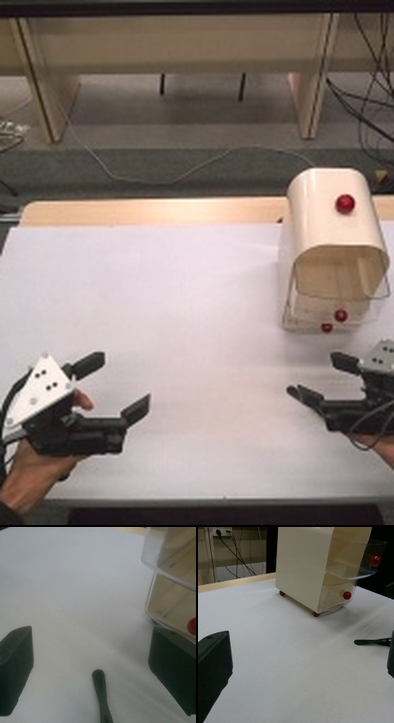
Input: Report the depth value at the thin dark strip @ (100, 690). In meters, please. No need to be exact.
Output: 0.19m
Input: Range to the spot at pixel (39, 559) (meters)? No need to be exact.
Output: 0.37m
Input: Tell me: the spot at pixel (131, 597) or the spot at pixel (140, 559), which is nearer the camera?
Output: the spot at pixel (131, 597)
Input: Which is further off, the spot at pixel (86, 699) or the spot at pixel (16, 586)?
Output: the spot at pixel (16, 586)
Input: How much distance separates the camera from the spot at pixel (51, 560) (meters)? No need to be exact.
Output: 0.37m
